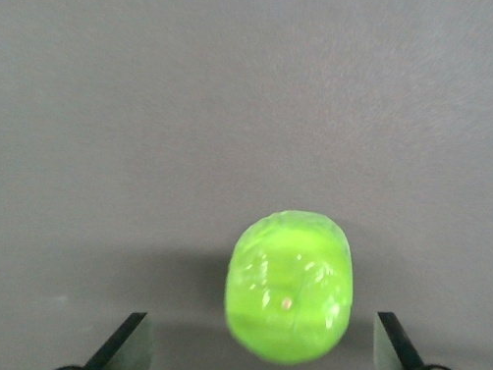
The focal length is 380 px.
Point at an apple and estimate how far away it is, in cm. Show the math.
Pixel: (288, 283)
Opposite edges: (225, 287), (353, 287)
Size in pixels = 353 - 225 = 128 px
True size: about 5.7 cm
Depth = focal length * true size / size in pixels = 380 * 5.7 / 128 = 16.9 cm
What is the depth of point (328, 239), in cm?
17.1
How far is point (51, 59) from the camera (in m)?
0.241
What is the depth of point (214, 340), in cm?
24.3
